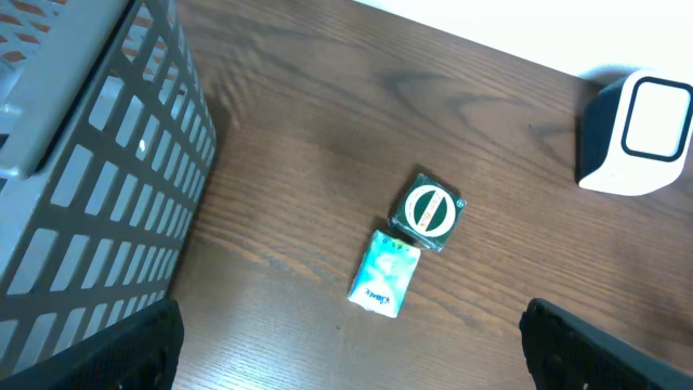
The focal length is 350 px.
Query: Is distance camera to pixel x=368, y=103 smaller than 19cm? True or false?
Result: False.
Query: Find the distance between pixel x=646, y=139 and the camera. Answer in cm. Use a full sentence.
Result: Pixel x=646, y=139 sits 37.4cm from the camera.
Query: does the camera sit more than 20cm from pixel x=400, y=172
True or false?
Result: True.
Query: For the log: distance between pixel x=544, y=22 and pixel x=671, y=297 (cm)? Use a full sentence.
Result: The actual distance between pixel x=544, y=22 and pixel x=671, y=297 is close to 35.8cm.
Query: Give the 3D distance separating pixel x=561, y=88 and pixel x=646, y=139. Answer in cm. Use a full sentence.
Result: Measured point to point, pixel x=561, y=88 and pixel x=646, y=139 are 12.7cm apart.
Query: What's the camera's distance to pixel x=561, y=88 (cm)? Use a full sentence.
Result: Pixel x=561, y=88 lies at roughly 46.3cm from the camera.
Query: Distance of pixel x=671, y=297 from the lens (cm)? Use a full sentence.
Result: The z-distance from the camera to pixel x=671, y=297 is 41.2cm.
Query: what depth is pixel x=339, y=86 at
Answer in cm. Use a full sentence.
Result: The distance between the lens and pixel x=339, y=86 is 43.0cm.
